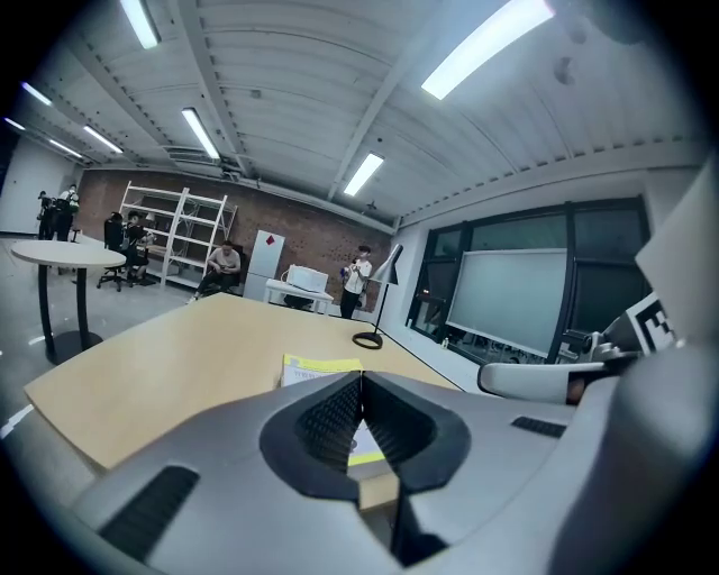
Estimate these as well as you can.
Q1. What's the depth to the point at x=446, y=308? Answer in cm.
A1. Depth: 258.8cm.

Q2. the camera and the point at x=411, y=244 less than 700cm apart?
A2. Yep.

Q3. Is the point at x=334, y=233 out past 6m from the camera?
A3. Nope.

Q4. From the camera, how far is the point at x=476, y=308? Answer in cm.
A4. 215.5cm, roughly.

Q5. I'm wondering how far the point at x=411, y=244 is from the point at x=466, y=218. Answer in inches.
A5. Straight line: 48.8in.

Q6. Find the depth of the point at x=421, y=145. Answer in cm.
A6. It's roughly 163.5cm from the lens.

